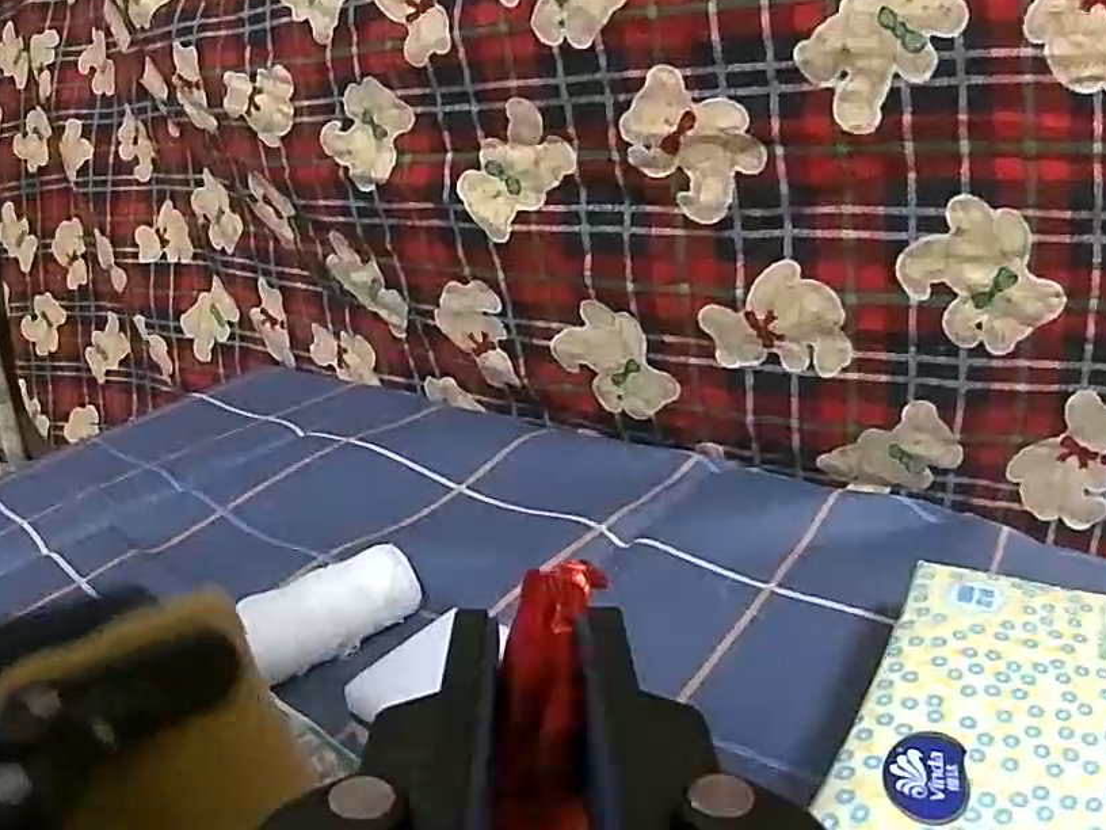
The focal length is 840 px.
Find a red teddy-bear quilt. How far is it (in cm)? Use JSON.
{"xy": [789, 27], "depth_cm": 31.5}
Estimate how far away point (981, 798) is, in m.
0.161
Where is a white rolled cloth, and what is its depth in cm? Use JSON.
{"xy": [334, 604], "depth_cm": 30.9}
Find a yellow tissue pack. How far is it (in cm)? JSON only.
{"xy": [1007, 731], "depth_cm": 17.7}
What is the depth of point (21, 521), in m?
0.415
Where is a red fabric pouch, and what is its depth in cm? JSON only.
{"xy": [540, 785], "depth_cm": 10.6}
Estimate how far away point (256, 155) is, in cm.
54.1
